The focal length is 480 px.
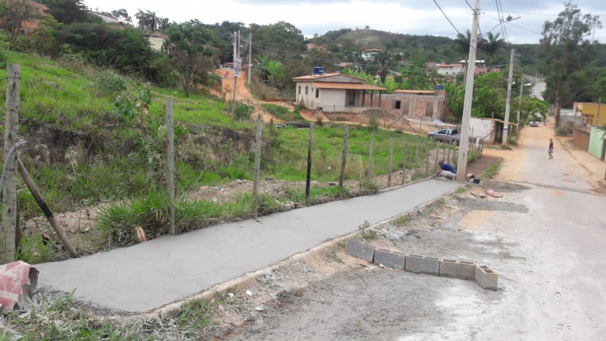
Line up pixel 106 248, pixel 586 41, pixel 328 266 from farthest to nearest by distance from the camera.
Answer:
1. pixel 586 41
2. pixel 328 266
3. pixel 106 248

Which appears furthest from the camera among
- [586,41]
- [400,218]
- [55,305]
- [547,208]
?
[586,41]

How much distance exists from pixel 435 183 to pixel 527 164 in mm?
17058

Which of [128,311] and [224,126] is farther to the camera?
[224,126]

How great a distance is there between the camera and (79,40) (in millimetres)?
30453

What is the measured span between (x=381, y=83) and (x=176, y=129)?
183 feet

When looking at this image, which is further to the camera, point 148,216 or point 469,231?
point 469,231

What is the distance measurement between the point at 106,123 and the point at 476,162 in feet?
81.3

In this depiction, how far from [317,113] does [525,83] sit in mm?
44267

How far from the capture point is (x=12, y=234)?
490 cm

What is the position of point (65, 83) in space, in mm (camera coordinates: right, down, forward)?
(-7563, -2766, 15172)

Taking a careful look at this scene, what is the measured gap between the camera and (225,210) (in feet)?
26.6

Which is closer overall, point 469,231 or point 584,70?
point 469,231

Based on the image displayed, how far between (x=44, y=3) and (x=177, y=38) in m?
12.6

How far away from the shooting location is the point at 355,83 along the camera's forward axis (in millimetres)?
52094

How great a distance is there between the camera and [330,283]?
657 cm

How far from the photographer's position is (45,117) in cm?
1043

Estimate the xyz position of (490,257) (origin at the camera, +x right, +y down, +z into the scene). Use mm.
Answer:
(3516, 1623, 8898)

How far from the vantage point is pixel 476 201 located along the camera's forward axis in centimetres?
1597

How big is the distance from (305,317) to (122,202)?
3822 millimetres

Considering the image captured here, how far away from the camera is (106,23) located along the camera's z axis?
119 ft

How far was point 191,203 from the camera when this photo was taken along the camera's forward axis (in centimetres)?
741

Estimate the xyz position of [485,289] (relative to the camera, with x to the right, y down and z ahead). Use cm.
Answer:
(262, 170, 682)
